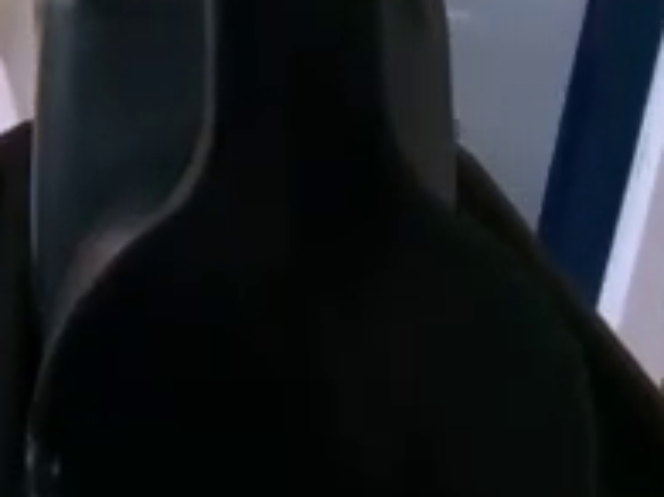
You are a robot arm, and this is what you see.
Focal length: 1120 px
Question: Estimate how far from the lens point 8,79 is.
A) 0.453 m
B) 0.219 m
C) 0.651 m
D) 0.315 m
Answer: B)

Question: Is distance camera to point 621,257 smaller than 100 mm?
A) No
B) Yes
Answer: A)

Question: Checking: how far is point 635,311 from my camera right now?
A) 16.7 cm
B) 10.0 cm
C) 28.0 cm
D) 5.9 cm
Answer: A)

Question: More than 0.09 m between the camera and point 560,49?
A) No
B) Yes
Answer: B)

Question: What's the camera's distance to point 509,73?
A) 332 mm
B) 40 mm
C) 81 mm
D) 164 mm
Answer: D)

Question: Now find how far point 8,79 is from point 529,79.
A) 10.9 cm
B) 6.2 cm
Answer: A)

